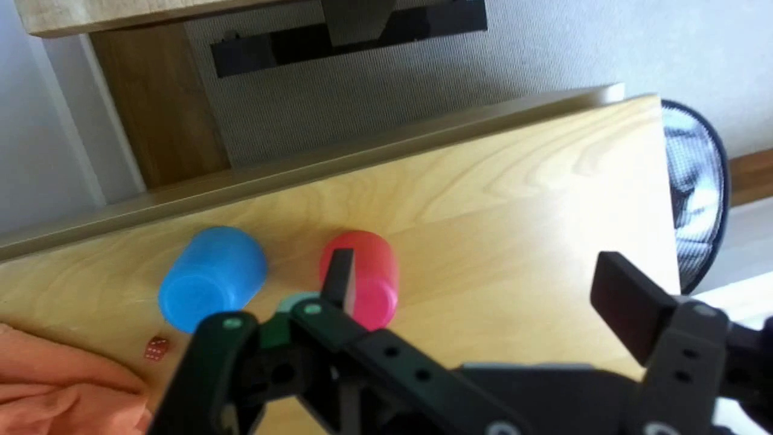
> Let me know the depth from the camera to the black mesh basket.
0.819 m.
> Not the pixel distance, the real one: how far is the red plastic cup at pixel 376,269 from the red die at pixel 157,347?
0.227 m.
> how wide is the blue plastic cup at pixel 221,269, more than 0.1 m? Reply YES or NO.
NO.
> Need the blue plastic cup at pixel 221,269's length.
0.101 m.
